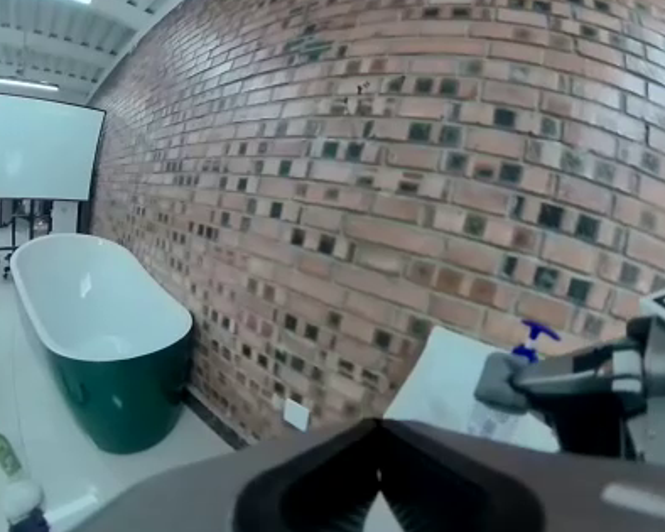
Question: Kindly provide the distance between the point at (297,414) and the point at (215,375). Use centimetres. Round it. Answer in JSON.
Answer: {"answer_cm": 42}

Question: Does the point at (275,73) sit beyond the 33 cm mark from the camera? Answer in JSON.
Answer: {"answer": true}

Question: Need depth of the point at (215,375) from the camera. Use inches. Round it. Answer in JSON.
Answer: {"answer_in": 36}

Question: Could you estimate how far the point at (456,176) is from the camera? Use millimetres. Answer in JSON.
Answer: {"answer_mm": 478}

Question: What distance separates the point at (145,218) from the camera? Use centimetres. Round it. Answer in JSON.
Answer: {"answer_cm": 119}

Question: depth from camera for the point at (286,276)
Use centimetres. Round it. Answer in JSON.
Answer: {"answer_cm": 71}

